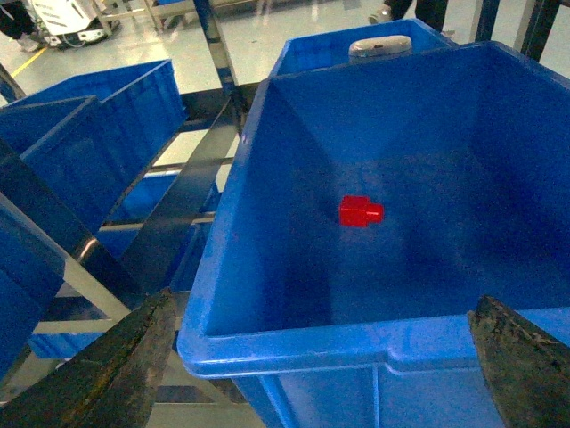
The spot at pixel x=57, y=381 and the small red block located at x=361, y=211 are 45.3 cm apart.
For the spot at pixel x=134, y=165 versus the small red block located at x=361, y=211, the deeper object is the spot at pixel x=134, y=165.
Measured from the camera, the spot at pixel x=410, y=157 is 62.4 cm away.
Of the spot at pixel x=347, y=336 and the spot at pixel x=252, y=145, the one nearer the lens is the spot at pixel x=347, y=336.
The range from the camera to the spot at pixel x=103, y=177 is 64.5 cm.
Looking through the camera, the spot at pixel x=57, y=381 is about 6.5 cm away.
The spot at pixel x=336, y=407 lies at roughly 23.1 cm from the camera.
